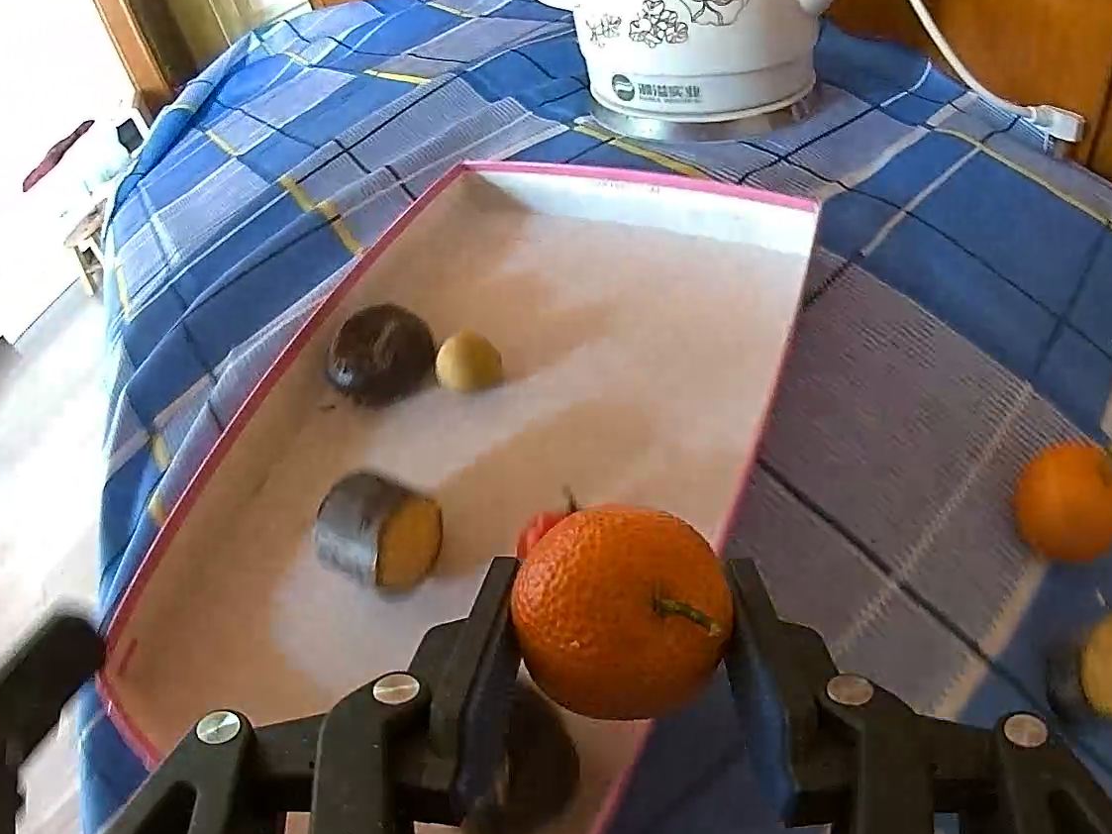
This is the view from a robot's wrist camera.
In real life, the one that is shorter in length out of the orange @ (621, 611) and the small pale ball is the small pale ball.
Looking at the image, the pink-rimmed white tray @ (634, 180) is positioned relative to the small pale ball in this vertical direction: up.
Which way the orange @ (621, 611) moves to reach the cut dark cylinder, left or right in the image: left.
